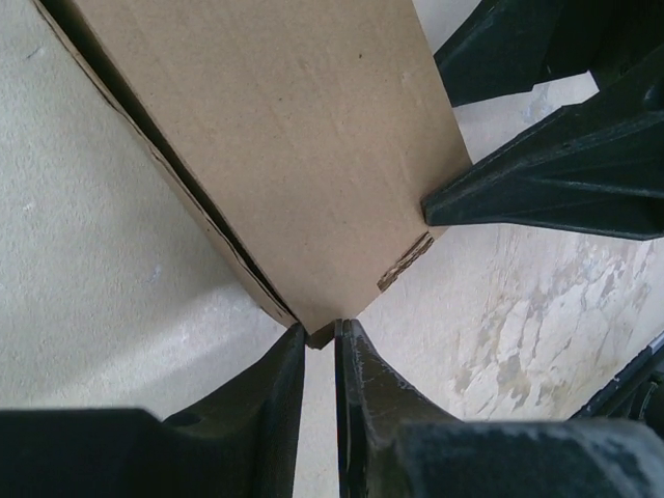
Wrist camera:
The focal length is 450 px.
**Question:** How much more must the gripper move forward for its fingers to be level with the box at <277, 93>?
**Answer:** The forward distance from the fingertips along the gripper's axis to the box is 3 centimeters.

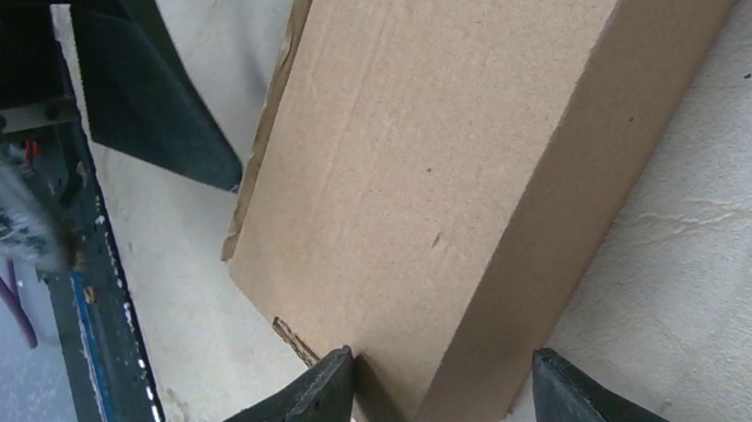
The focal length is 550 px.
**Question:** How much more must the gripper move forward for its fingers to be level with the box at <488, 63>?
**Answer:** The forward distance from the fingertips along the gripper's axis to the box at <488, 63> is 3 centimeters.

